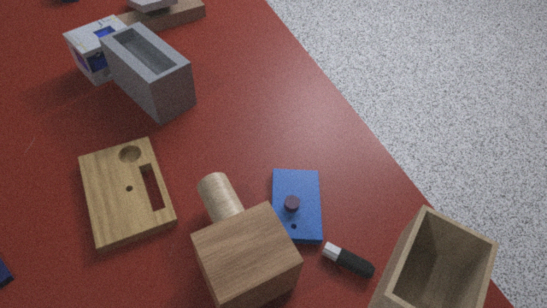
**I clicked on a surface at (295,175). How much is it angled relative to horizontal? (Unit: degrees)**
0°

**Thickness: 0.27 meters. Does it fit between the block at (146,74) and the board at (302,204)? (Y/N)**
N

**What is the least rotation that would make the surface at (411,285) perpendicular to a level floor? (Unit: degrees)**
90°

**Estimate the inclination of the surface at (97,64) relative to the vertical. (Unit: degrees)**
0°

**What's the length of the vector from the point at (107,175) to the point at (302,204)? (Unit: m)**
0.21 meters

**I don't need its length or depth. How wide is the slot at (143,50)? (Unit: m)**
0.03 meters

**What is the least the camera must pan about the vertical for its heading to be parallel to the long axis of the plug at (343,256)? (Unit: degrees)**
65°

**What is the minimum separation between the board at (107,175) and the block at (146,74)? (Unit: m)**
0.03 meters

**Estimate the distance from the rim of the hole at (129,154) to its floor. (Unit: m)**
0.01 meters

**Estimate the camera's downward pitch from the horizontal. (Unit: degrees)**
52°

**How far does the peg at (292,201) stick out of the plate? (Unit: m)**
0.01 meters

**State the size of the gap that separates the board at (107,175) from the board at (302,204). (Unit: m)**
0.09 meters

